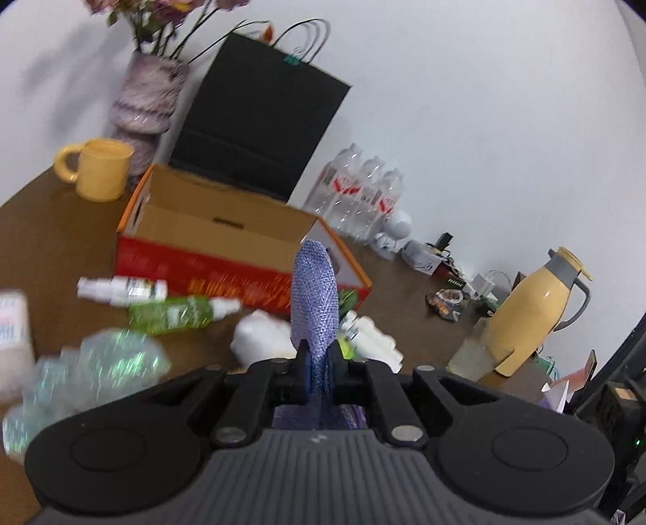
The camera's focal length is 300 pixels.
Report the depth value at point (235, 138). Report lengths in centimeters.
About 50.1 cm.
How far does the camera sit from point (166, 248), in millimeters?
About 274 mm.
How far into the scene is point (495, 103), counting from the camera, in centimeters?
About 67.4 cm.
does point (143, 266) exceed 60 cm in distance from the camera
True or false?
False.
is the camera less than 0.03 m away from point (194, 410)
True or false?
False.
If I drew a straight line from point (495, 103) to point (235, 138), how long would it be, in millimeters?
About 734 mm.
